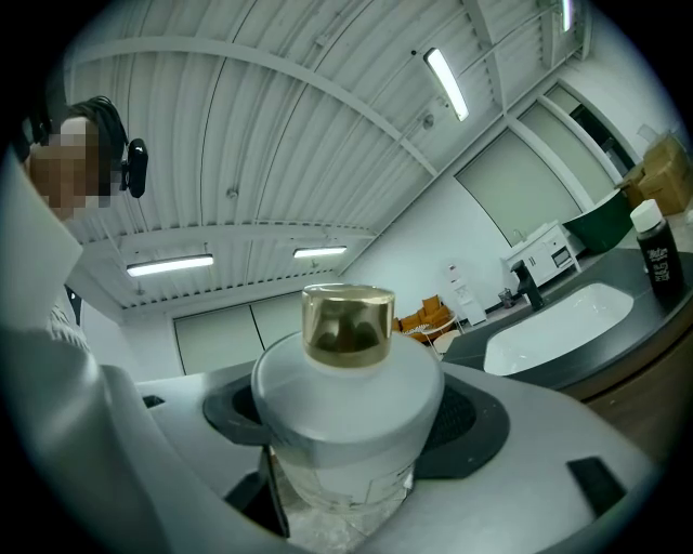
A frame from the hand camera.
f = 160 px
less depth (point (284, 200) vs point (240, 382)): point (240, 382)
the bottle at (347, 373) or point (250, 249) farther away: point (250, 249)
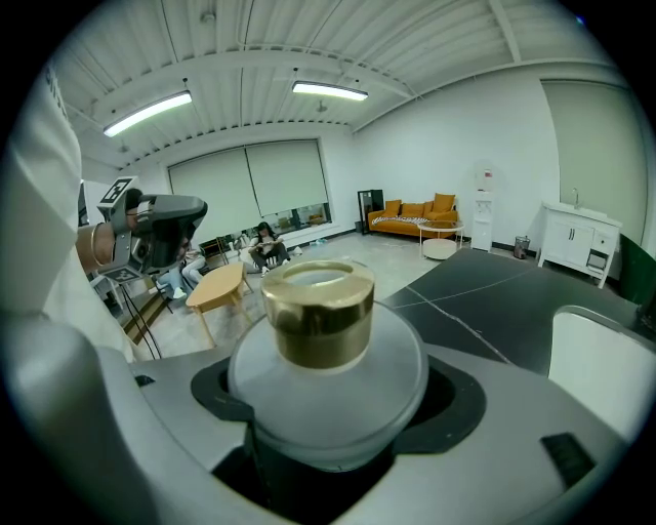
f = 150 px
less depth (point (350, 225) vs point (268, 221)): point (268, 221)
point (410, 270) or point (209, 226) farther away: point (209, 226)
